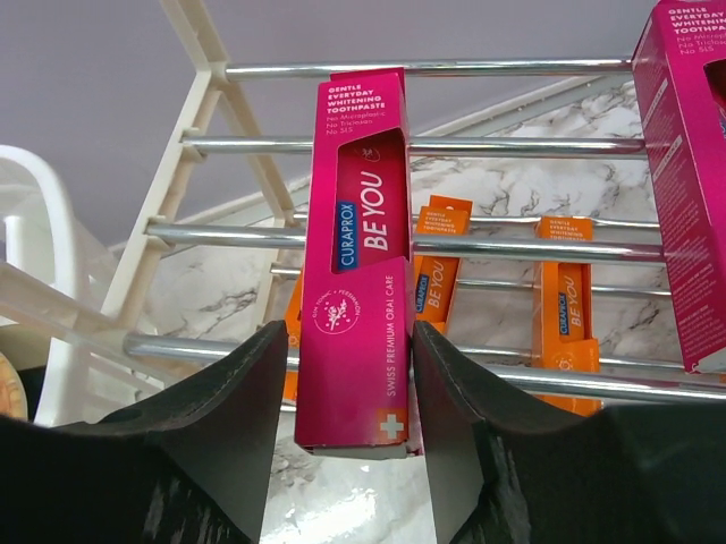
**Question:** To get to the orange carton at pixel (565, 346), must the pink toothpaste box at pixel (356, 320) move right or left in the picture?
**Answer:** Right

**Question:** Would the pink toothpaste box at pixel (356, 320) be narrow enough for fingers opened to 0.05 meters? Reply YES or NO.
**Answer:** YES

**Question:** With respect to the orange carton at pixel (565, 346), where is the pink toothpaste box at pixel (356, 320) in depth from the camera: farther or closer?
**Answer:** Closer

